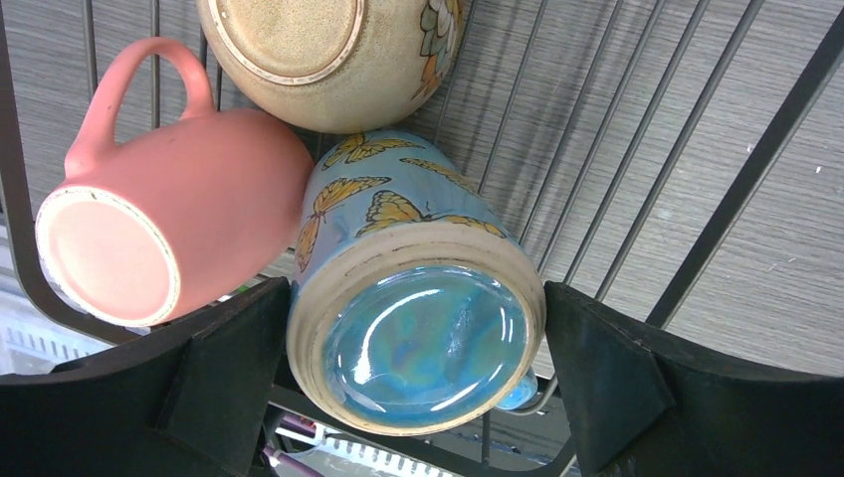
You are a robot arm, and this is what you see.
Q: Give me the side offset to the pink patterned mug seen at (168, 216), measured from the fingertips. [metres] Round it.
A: 0.09 m left
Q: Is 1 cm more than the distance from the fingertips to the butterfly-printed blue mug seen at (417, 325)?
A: no
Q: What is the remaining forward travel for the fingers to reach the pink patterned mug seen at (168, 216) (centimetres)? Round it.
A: 2 cm
